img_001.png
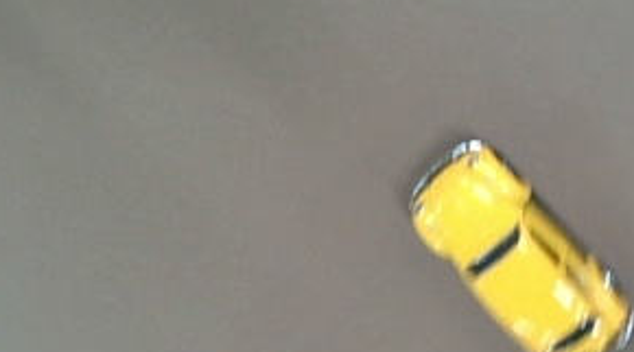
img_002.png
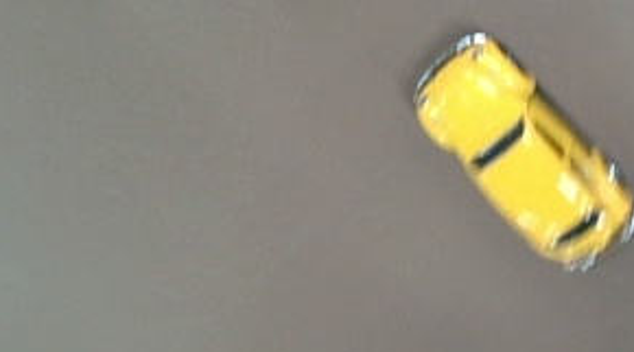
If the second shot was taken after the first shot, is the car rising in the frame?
Yes

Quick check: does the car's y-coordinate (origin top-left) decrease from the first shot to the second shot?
Yes

